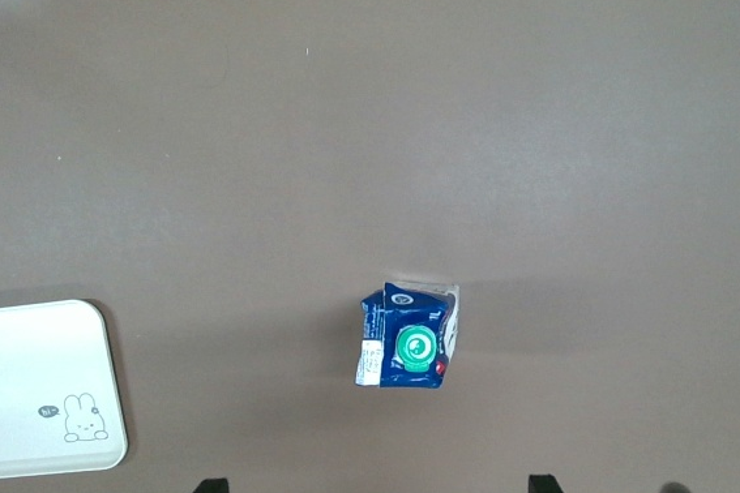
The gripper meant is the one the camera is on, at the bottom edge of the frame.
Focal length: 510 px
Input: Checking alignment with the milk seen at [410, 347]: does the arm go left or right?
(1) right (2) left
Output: (1) right
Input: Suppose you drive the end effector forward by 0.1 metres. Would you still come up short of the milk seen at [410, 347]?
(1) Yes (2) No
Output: (1) Yes
